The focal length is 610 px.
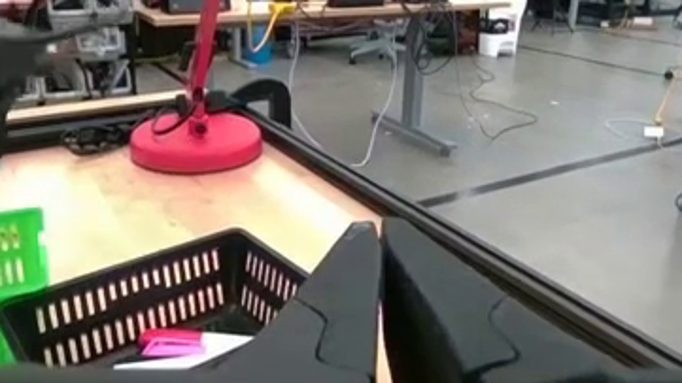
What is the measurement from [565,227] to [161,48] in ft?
7.253

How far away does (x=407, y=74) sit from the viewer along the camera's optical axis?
3207mm

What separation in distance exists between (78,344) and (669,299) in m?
1.951

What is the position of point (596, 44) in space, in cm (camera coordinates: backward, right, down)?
(-527.0, 217.7, -126.8)

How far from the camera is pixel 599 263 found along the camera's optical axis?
6.906 feet

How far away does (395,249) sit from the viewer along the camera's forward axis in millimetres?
91

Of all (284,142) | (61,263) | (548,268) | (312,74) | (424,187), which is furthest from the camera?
(312,74)

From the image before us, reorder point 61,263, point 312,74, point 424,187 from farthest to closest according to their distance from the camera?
point 312,74 > point 424,187 > point 61,263

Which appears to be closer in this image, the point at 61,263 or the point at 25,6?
the point at 61,263

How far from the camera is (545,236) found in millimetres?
2261

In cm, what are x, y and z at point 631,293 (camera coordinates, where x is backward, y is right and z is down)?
(-194.6, 88.2, 30.5)

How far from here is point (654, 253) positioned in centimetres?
216.6

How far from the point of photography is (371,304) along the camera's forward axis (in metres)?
0.074

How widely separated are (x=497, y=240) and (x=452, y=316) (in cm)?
223.7

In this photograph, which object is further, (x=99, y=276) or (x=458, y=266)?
(x=99, y=276)

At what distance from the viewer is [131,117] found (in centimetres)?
75.4

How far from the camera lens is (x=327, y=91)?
13.231 ft

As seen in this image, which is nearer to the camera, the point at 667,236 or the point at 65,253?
the point at 65,253

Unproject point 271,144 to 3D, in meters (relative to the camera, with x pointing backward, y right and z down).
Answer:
(-0.713, -0.082, -0.056)

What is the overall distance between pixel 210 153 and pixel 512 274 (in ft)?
1.076

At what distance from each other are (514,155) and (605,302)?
122.6cm

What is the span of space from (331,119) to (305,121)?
15.5cm

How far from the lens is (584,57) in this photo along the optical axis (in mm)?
5022
